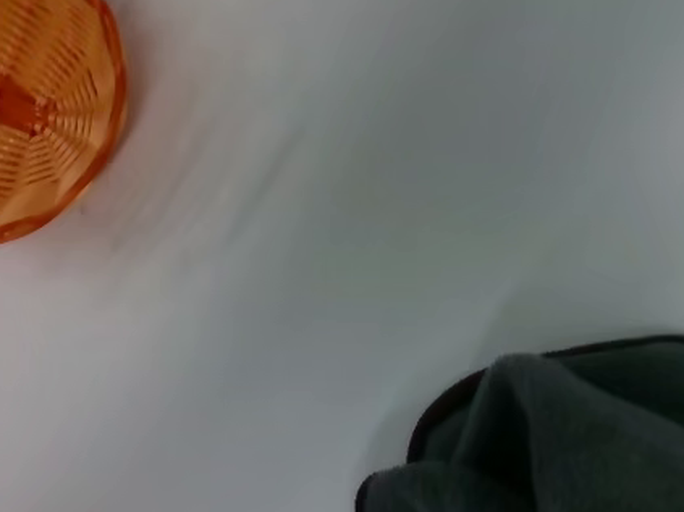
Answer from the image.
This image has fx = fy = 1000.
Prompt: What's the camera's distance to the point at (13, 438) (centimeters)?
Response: 36.9 cm

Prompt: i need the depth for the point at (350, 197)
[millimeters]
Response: 357 mm

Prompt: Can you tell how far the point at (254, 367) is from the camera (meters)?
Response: 0.362 m

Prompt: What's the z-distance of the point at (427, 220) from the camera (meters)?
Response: 0.356 m

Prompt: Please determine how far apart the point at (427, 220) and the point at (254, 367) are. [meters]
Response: 0.082 m

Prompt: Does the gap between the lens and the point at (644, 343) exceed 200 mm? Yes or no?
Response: yes

